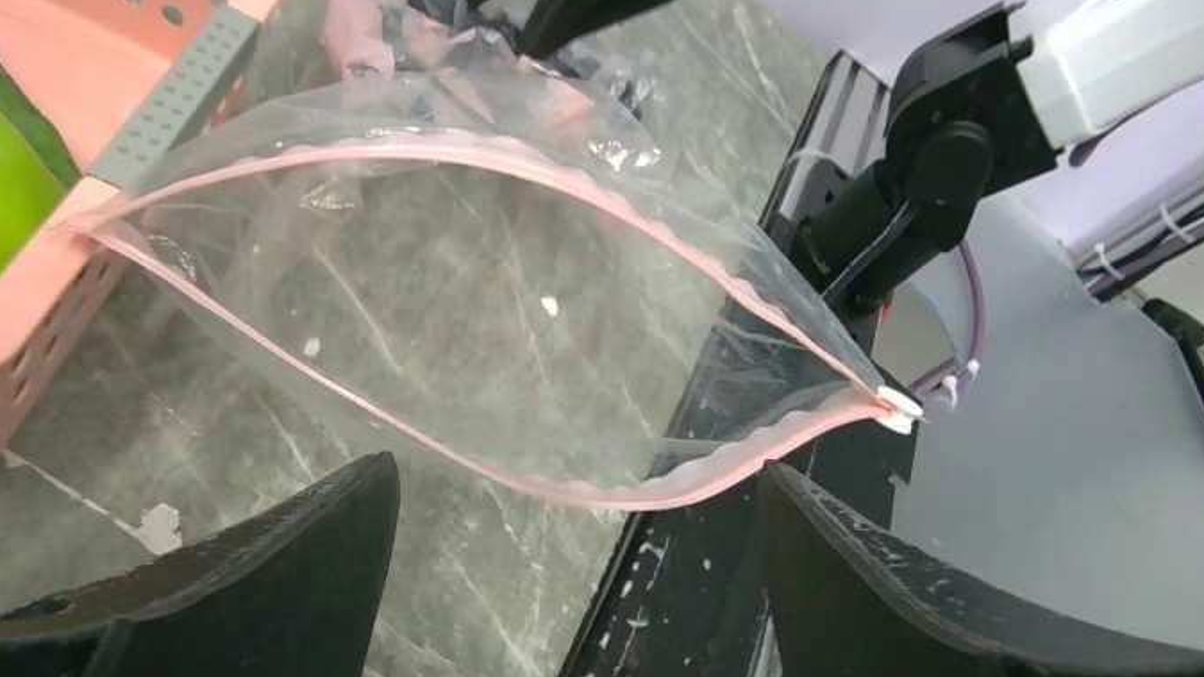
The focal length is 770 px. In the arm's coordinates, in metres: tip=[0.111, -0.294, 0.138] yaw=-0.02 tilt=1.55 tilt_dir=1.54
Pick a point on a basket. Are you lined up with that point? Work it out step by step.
Basket: at (118, 31)
Going straight down, the gripper lands at: (392, 657)
Error right in the picture ≈ -0.152 m
Error up in the picture ≈ 0.207 m
Picture right, in the arm's axes = (cos(yaw), sin(yaw)) = (cos(-0.02), sin(-0.02)) = (1.000, -0.020)
Picture up, in the arm's axes = (-sin(yaw), cos(yaw)) = (0.020, 1.000)
Move = error right × picture right + error up × picture up = -0.152 × (1.000, -0.020) + 0.207 × (0.020, 1.000) = (-0.148, 0.210) m
Target = tip + move = (0.111, -0.294) + (-0.148, 0.210) = (-0.037, -0.084) m
Distance to move = √((-0.148)² + 0.210²) = 0.257 m
Lined up (within 0.02 m)? 0.257 ≥ 0.02, so no
